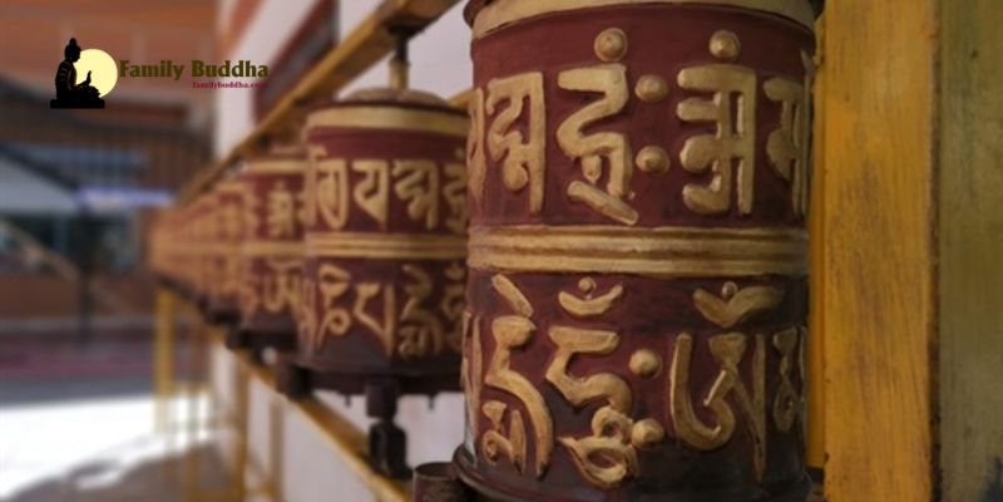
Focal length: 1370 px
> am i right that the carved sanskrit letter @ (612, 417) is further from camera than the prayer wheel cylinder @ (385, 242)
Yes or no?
No
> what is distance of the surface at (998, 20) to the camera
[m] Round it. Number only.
1.28
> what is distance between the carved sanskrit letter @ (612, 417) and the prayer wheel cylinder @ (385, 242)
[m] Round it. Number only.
0.58
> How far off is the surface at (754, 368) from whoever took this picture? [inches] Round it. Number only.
47
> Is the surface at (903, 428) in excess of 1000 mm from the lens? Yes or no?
Yes
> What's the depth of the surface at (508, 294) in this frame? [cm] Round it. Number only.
122
